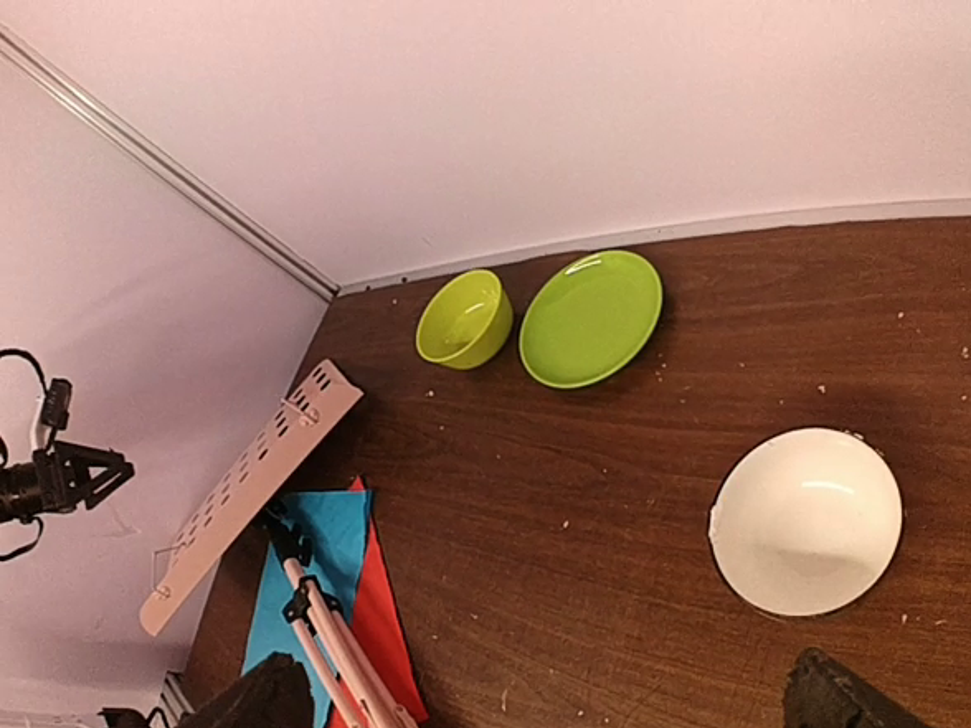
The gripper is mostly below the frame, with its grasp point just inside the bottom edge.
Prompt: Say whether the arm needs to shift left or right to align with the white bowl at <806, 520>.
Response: Right!

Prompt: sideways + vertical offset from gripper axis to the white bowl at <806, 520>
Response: Move 16.7 centimeters right and 11.5 centimeters down.

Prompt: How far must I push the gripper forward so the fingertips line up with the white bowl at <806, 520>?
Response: Close to 19.8 centimeters.

